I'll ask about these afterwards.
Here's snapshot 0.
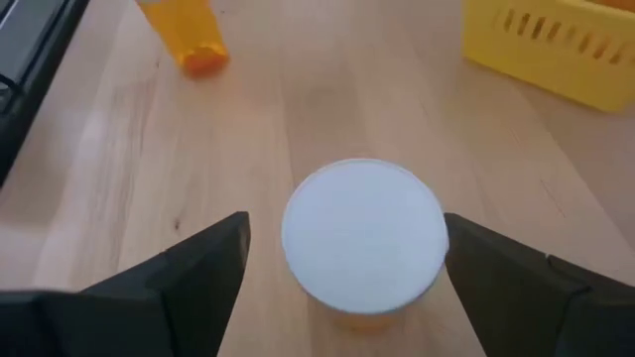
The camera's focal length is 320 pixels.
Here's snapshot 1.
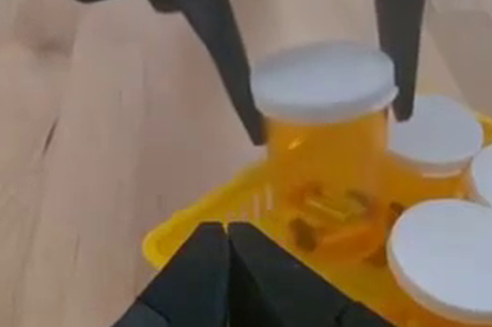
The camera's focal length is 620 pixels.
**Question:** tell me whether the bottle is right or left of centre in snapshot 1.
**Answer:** right

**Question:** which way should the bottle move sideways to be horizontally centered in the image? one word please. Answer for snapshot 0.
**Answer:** right

